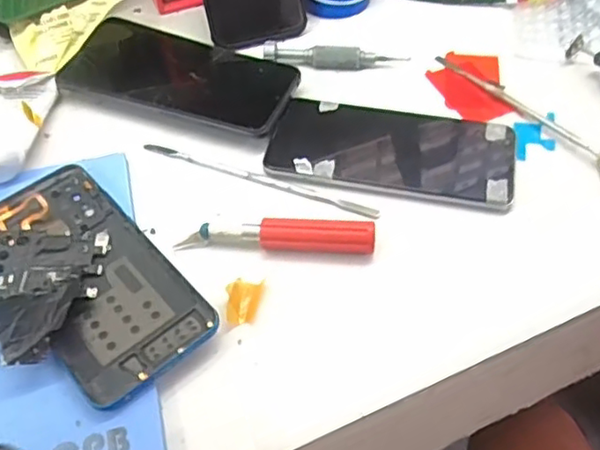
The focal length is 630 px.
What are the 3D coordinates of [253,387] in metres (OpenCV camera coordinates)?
(-0.024, 0.083, 0.324)

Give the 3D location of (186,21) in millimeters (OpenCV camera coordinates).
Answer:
(-98, -176, 548)

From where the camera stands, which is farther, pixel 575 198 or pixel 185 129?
pixel 185 129

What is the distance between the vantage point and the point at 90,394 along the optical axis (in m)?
0.31

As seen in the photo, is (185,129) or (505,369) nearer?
(505,369)

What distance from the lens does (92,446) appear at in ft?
0.98

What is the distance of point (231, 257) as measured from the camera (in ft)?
1.23

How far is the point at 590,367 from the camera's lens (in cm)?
43.3

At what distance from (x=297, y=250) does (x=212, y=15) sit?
0.739 feet

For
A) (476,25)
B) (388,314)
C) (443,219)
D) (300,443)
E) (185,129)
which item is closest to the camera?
(300,443)

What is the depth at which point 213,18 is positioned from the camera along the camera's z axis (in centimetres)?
49.6

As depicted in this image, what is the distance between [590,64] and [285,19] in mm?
236

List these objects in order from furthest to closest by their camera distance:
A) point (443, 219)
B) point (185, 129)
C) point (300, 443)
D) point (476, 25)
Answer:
point (476, 25), point (185, 129), point (443, 219), point (300, 443)

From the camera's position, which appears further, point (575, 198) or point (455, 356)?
point (575, 198)

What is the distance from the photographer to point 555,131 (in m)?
0.44

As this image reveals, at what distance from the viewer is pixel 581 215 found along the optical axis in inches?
15.25

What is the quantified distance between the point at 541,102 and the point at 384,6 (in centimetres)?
16.2

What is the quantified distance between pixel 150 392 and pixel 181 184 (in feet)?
0.49

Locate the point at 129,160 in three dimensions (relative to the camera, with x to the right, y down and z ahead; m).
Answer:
(-0.116, -0.044, 0.432)

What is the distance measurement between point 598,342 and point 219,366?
0.24 metres

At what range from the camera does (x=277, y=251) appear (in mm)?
376

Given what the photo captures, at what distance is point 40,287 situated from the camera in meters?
0.35

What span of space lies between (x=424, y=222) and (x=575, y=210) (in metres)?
0.09
